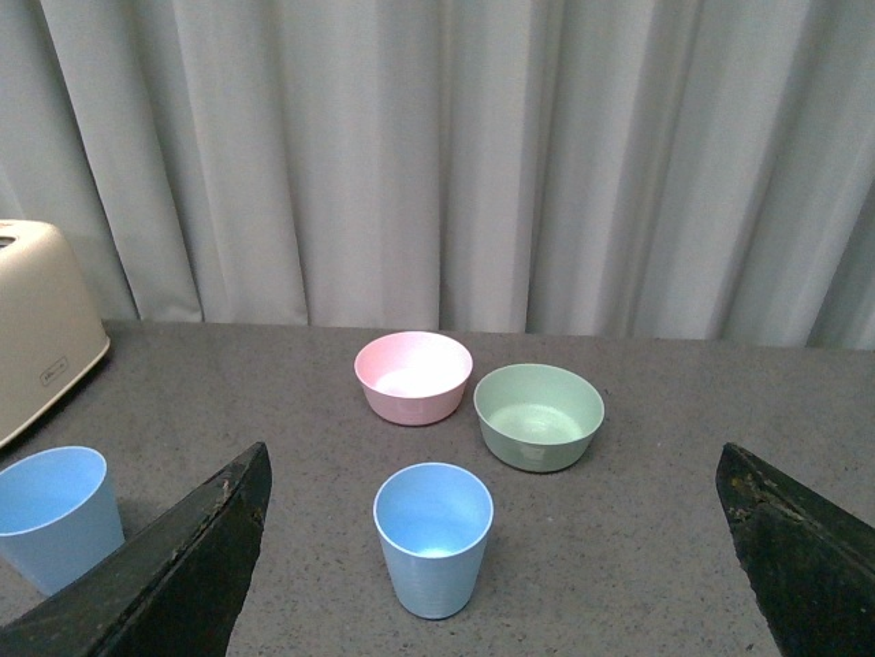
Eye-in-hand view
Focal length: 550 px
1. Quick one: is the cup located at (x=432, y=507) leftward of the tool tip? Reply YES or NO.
YES
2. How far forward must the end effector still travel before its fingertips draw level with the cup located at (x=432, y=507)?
0.203 m in the pointing direction.
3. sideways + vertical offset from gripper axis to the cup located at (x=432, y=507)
You'd move 0.013 m left and 0.235 m down.
